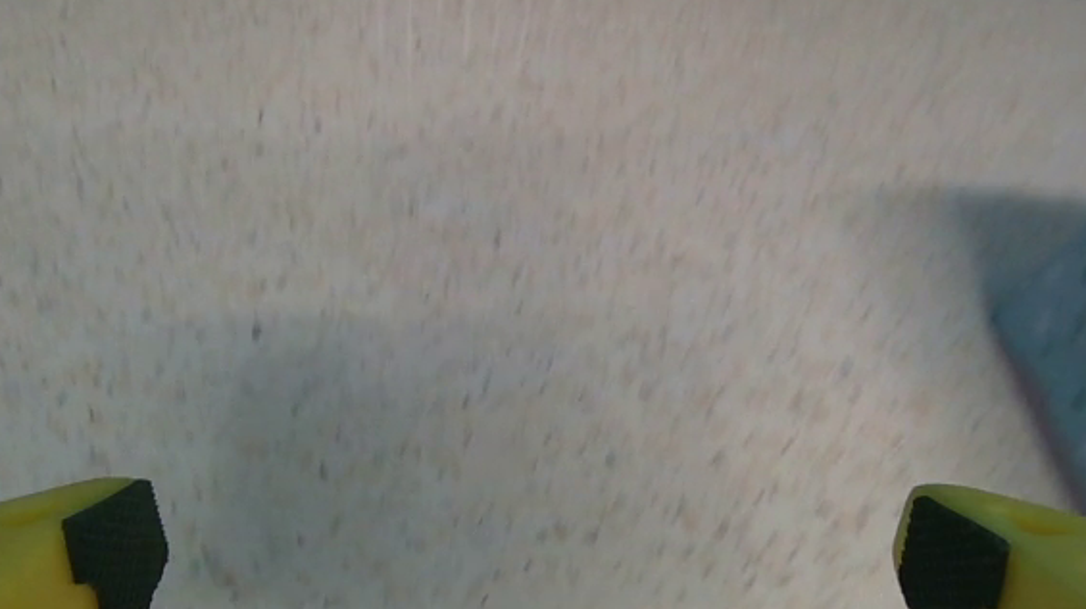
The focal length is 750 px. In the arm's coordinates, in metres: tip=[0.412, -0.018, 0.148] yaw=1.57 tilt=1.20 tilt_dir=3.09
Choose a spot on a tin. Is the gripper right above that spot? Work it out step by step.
Tin: pixel (1081, 344)
Where the gripper would land: below the image
Error right in the image: about 0.202 m
Error up in the image: about 0.107 m
Image right, in the arm's axes = (cos(yaw), sin(yaw)) = (cos(1.57), sin(1.57)) = (0.001, 1.000)
Image up, in the arm's axes = (-sin(yaw), cos(yaw)) = (-1.000, 0.001)
Move = error right * image right + error up * image up = 0.202 * (0.001, 1.000) + 0.107 * (-1.000, 0.001) = (-0.107, 0.202) m
Goal = tip + move = (0.412, -0.018) + (-0.107, 0.202) = (0.305, 0.184) m
Length of the move = sqrt((-0.107)^2 + 0.202^2) = 0.229 m
Lined up (within 0.02 m)? 0.229 >= 0.02, so no
